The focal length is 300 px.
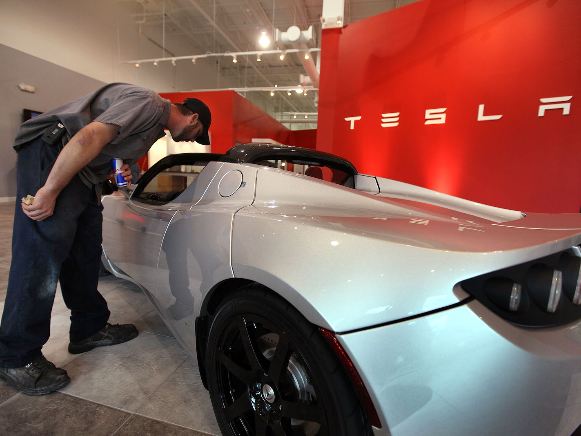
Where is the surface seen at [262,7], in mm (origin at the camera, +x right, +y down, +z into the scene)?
(-929, -6970, 10032)

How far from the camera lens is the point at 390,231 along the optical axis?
749 mm

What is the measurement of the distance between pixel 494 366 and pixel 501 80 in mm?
5230

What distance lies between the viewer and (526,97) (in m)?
4.25

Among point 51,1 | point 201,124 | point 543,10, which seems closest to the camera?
point 201,124

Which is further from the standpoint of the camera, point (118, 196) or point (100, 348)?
point (118, 196)

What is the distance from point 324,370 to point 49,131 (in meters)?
1.54

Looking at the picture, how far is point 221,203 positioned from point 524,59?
5.14 metres

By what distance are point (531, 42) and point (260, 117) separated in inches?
364

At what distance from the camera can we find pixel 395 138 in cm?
540

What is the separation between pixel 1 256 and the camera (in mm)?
3460

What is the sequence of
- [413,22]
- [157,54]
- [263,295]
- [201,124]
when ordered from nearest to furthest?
[263,295] < [201,124] < [413,22] < [157,54]

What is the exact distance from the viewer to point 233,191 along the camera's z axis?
3.97ft

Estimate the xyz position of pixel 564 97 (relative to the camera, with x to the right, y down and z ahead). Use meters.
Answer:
(3.67, -1.62, 4.02)

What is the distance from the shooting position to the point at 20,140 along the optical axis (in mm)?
1415

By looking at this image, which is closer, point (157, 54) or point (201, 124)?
point (201, 124)

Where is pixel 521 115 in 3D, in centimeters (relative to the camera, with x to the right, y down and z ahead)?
(329, -146, 429)

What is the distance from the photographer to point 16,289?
1.37 m

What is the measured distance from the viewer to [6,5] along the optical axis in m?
8.05

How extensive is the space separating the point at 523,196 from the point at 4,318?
5.60 m

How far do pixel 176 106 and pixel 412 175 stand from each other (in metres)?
4.59

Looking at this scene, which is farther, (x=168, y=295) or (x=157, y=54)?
(x=157, y=54)

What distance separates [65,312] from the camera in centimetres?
219
